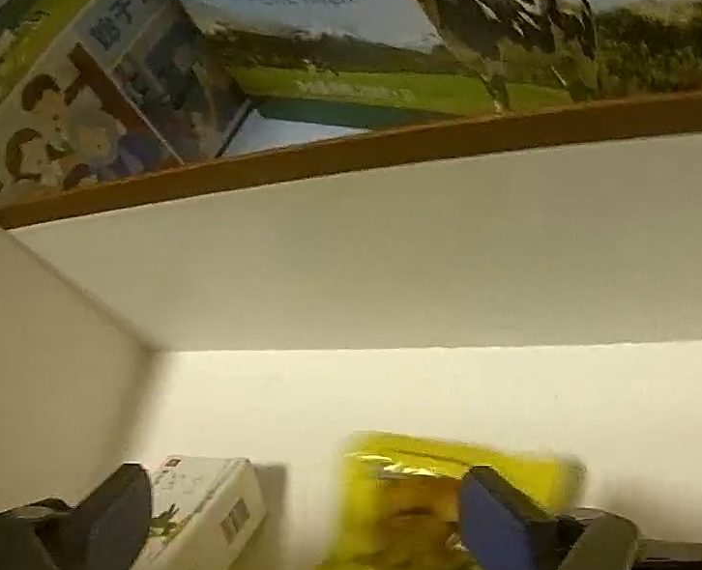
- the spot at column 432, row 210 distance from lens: 0.208 m.
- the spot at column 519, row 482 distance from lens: 0.229 m.
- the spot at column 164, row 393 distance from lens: 0.331 m.
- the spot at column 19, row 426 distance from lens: 0.277 m.
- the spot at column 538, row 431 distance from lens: 0.247 m.
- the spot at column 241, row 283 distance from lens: 0.271 m.
